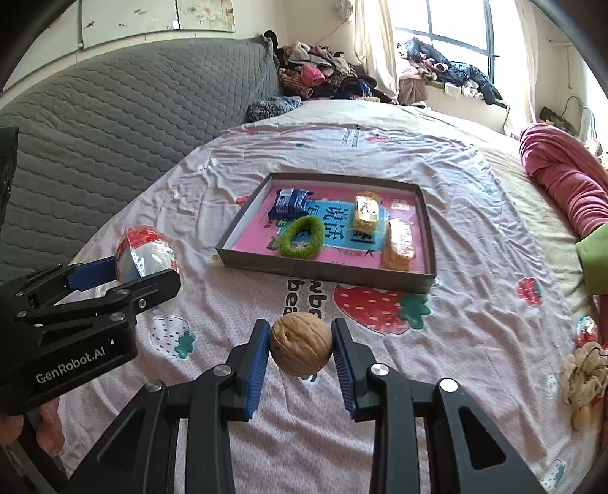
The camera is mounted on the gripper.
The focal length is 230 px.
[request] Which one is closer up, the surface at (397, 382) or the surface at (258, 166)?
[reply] the surface at (397, 382)
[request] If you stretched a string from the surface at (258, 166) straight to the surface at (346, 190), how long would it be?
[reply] 24.5 cm
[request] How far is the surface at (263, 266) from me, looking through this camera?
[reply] 31.7 cm
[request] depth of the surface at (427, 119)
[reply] 91.1 cm
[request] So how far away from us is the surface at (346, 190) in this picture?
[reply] 43.6 cm
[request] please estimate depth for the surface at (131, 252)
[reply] 12.2 cm
